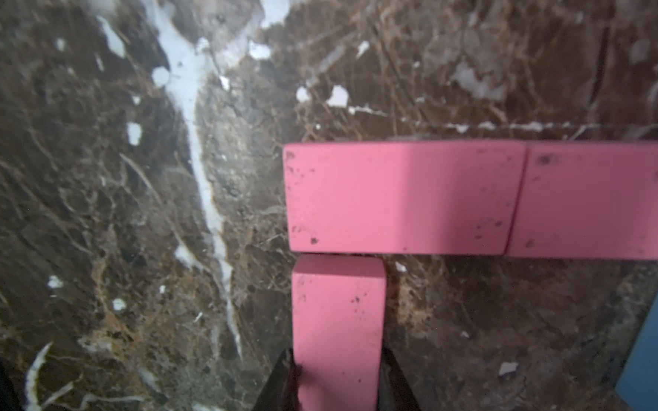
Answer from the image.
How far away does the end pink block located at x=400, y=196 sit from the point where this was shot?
The camera is 6.7 cm from the end pink block located at x=400, y=196.
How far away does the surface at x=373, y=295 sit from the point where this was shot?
The camera is 7.6 cm from the surface at x=373, y=295.
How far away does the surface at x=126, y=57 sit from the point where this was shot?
The camera is 7.6 cm from the surface at x=126, y=57.
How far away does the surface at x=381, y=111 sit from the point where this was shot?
The camera is 7.4 cm from the surface at x=381, y=111.
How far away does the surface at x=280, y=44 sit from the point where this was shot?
The camera is 7.2 cm from the surface at x=280, y=44.
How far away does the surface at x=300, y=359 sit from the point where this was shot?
The camera is 8.2 cm from the surface at x=300, y=359.
